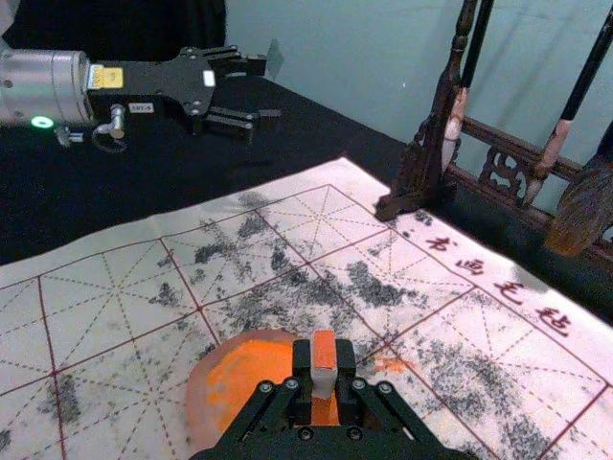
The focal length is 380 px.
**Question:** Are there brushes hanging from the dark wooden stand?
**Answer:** Yes, there are.

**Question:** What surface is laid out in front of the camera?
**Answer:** A white felt mat with a red grid and black smudges

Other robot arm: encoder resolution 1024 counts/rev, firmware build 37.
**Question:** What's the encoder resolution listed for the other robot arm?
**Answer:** 1024 counts/rev

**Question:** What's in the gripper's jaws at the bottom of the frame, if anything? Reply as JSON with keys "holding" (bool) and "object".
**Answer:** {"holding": true, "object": "small block with an orange top and whitish front"}

**Question:** Can you tell how far the spot at (x=291, y=63) is from the camera?
**Answer:** around 68.3 cm

**Question:** So how far is the small block @ (x=325, y=354) from the spot at (x=573, y=77)?
**Answer:** around 36.3 cm

